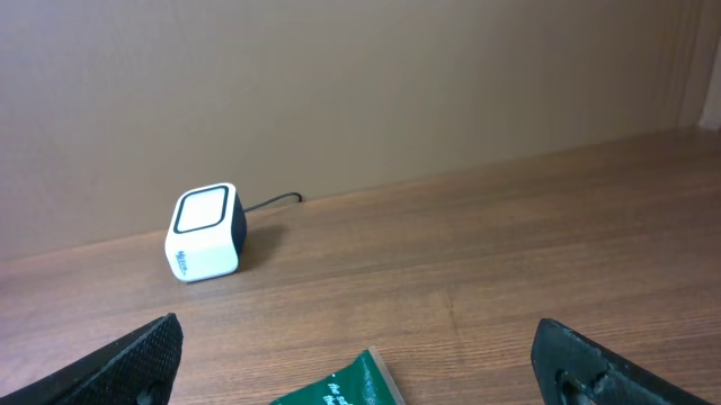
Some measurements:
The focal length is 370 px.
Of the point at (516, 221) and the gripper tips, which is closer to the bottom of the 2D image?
The gripper tips are closer to the bottom edge than the point at (516, 221).
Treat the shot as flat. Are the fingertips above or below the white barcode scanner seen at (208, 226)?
In the shot, the fingertips are below the white barcode scanner seen at (208, 226).
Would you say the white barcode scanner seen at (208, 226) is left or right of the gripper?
Looks like left.
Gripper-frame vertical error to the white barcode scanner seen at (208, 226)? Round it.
The gripper should go 6 in down.
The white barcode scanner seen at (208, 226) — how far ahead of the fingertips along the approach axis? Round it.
It's 13 in.
